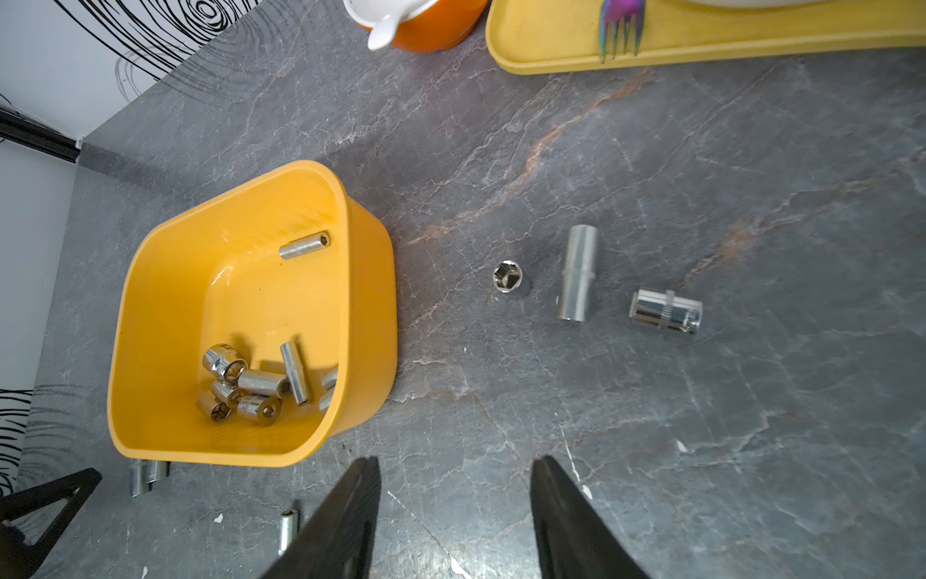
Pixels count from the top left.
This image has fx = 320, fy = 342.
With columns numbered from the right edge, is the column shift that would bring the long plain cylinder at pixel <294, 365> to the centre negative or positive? negative
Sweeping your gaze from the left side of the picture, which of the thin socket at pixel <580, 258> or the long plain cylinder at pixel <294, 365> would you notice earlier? the long plain cylinder
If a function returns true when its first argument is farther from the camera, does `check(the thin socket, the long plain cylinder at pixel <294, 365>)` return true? no
